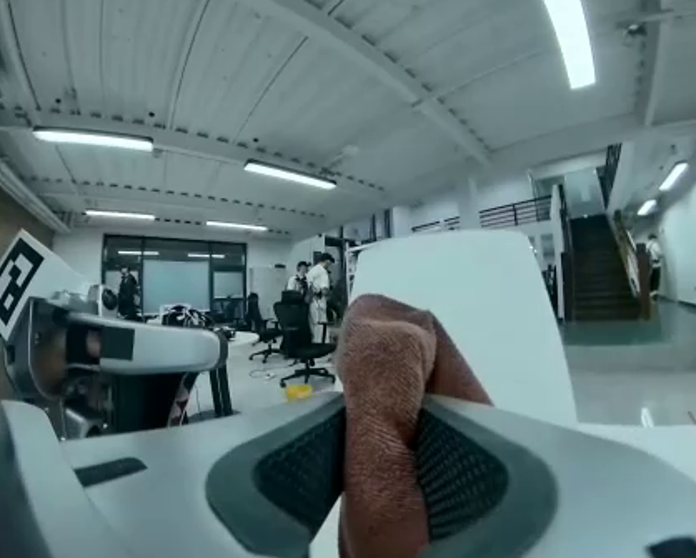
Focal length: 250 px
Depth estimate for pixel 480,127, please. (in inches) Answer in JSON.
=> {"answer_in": 90.5}
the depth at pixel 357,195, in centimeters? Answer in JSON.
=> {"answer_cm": 399.7}
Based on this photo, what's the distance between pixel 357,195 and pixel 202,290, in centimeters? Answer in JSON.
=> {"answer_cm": 369.4}
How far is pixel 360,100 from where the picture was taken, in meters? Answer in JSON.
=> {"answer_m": 2.073}
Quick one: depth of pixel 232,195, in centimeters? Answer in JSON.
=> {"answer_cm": 415.3}
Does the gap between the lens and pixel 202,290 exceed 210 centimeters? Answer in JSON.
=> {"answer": true}
